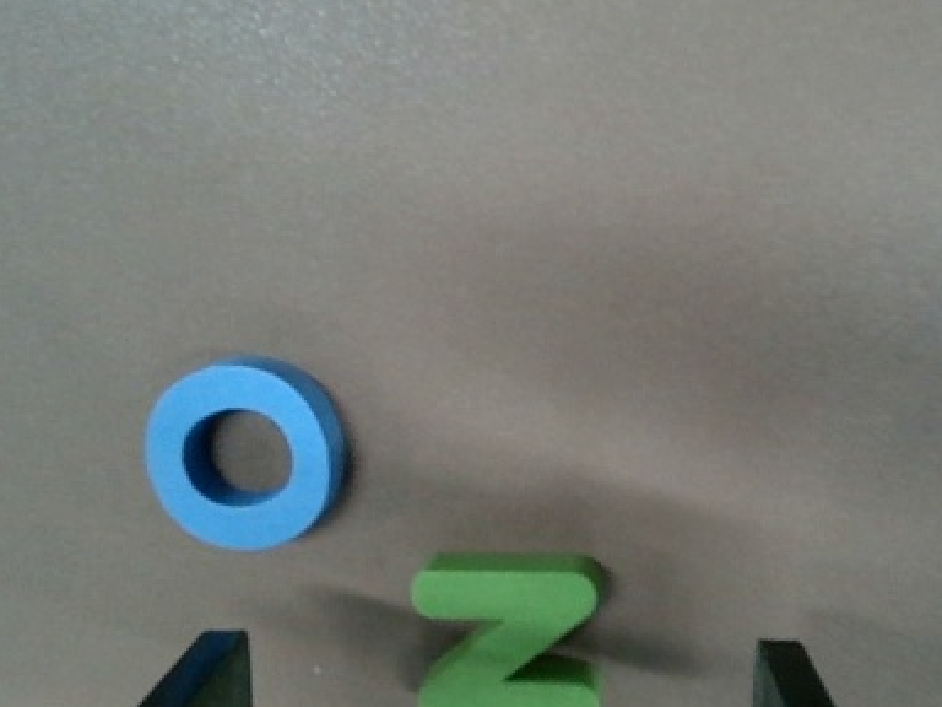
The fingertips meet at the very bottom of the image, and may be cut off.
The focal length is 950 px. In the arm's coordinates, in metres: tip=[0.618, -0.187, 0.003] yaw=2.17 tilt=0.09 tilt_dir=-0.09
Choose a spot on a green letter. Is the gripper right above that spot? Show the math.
Green letter: at (491, 678)
Where the gripper would land: (502, 691)
Error right in the image ~ -0.001 m
Error up in the image ~ 0.003 m
Image right, in the arm's axes = (cos(yaw), sin(yaw)) = (cos(2.17), sin(2.17)) = (-0.564, 0.826)
Image up, in the arm's axes = (-sin(yaw), cos(yaw)) = (-0.826, -0.564)
Move = error right * image right + error up * image up = -0.001 * (-0.564, 0.826) + 0.003 * (-0.826, -0.564) = (-0.002, -0.003) m
Target = tip + move = (0.618, -0.187) + (-0.002, -0.003) = (0.616, -0.190) m
Distance to move = sqrt((-0.002)**2 + (-0.003)**2) = 0.004 m
Lined up (within 0.02 m)? 0.004 < 0.02, so yes
